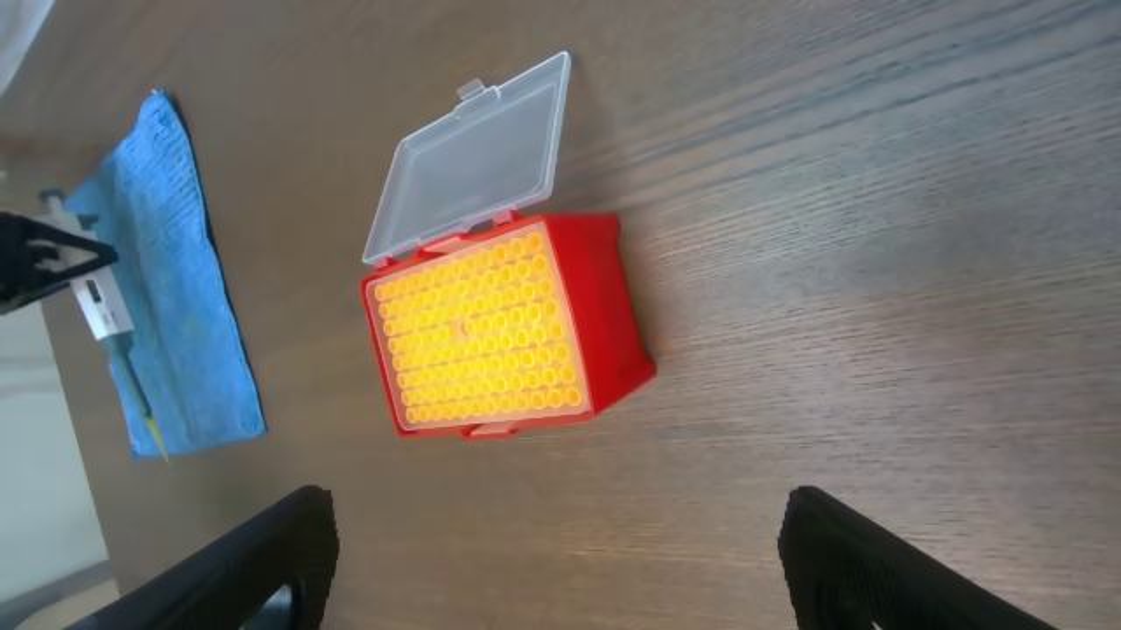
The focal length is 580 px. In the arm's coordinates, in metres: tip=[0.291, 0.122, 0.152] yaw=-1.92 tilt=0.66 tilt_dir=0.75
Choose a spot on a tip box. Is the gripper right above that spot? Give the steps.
Tip box: at (500, 333)
Where the gripper would land: (797, 329)
Offset right in the picture: about -0.109 m
Offset up in the picture: about -0.009 m
Picture right, in the arm's axes = (cos(yaw), sin(yaw)) = (cos(-1.92), sin(-1.92)) = (-0.342, -0.940)
Picture up, in the arm's axes = (-sin(yaw), cos(yaw)) = (0.940, -0.342)
Move = offset right * picture right + offset up * picture up = -0.109 * (-0.342, -0.940) + (-0.009) * (0.940, -0.342) = (0.029, 0.106) m
Goal = tip + move = (0.291, 0.122) + (0.029, 0.106) = (0.320, 0.228) m
Distance to move = sqrt(0.029^2 + 0.106^2) = 0.110 m
Lined up (within 0.02 m)? 0.110 >= 0.02, so no
